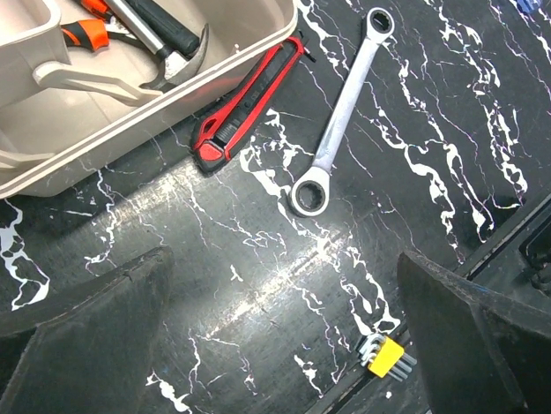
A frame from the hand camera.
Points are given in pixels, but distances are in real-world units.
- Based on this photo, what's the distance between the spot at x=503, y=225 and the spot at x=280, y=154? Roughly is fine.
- 266 mm
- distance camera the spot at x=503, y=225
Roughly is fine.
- 411 mm
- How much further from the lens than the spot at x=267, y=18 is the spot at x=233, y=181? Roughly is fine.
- 71 mm
